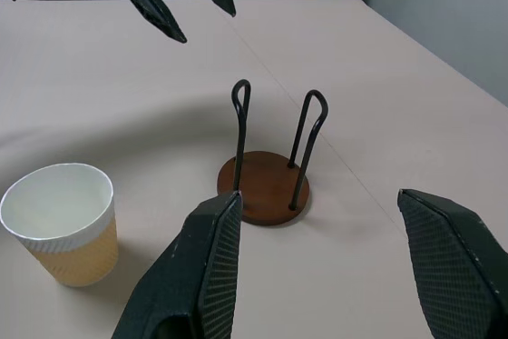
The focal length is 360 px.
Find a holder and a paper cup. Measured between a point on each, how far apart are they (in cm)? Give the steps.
Holder: pixel (272, 183), depth ~ 39.3 cm
Paper cup: pixel (58, 209), depth ~ 28.1 cm
Offset in the image plane ~ 16.7 cm
Depth offset = 39.3 - 28.1 = 11.2 cm
Distance = sqrt(offset in the image plane**2 + depth offset**2) = sqrt(16.7**2 + 11.2**2) = 20.1 cm
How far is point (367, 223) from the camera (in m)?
0.39
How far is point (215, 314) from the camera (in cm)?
6.8
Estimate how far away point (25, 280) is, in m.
0.29
